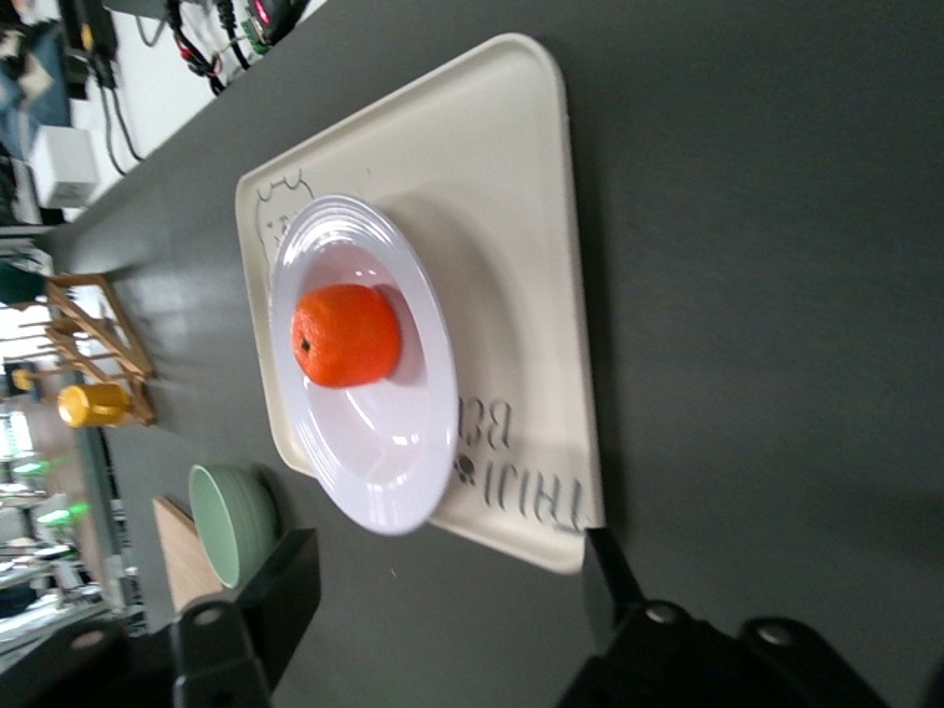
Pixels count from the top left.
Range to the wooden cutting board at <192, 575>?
886 mm.

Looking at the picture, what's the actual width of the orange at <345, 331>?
67 mm.

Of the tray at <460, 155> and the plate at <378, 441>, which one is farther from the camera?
The plate.

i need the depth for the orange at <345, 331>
345 mm.

